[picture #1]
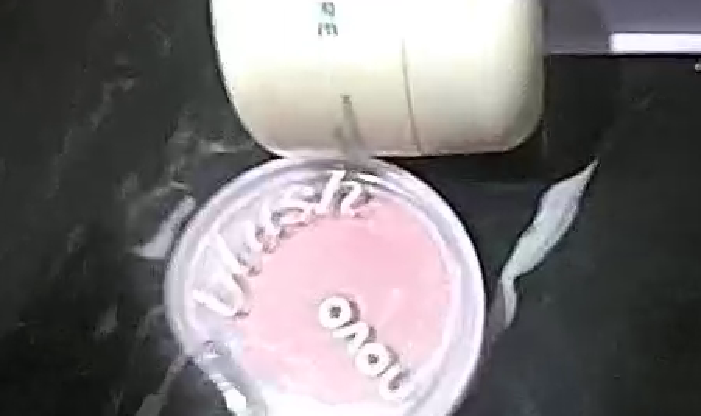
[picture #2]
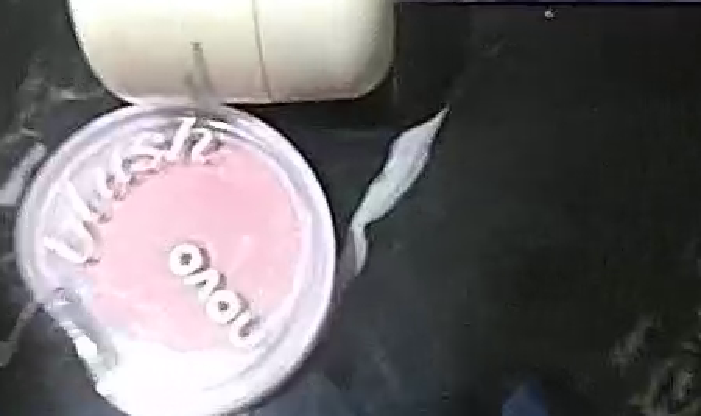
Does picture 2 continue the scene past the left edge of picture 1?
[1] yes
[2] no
2

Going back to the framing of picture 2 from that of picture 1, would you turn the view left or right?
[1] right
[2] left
1

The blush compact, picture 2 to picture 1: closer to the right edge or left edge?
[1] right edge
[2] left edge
1

